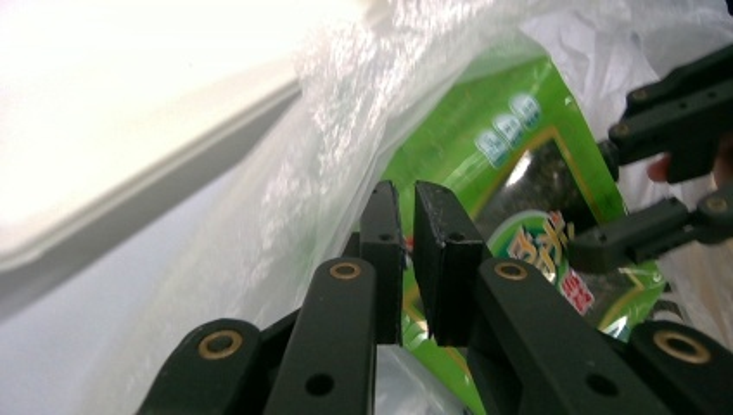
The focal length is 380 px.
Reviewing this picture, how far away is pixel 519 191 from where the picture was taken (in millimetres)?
149

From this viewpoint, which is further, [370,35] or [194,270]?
[370,35]

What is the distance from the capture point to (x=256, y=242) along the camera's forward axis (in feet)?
0.49

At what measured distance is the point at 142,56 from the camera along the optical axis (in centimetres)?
17.2

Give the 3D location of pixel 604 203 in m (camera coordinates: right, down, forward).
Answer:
(0.103, -0.002, 0.162)

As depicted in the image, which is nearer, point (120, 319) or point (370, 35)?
point (120, 319)

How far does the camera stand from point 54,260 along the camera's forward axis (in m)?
0.13

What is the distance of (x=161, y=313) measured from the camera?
0.447 ft

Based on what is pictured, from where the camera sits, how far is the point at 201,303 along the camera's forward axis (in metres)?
0.13

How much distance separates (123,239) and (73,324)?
0.03 meters

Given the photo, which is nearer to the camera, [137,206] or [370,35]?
[137,206]

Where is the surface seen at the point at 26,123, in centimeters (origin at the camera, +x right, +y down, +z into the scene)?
(-13.1, -3.2, 14.4)

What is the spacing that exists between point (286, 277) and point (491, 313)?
0.321 ft

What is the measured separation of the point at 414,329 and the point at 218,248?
0.270 ft

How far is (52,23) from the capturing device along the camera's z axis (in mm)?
162

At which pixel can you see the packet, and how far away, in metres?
(519, 163), 0.149 metres

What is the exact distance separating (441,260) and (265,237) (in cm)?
9.4

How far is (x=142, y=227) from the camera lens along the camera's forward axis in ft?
0.47
